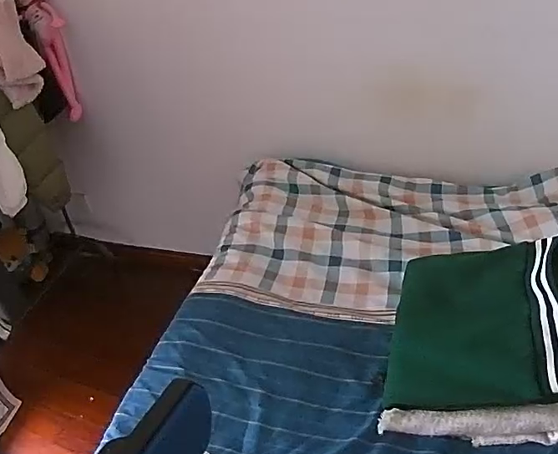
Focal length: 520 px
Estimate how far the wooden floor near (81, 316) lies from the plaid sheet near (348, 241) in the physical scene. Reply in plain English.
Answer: The distance is about 43.9 in.
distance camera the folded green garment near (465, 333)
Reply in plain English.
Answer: The folded green garment near (465, 333) sits about 28.1 in away.
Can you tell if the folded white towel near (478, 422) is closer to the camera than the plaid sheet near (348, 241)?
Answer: Yes.
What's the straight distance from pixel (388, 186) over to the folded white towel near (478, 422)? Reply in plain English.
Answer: Looks like 26.6 in.
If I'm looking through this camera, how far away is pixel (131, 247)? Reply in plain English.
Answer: The camera is 74.7 in from pixel (131, 247).
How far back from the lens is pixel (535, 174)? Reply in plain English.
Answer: I'd estimate 43.8 in.
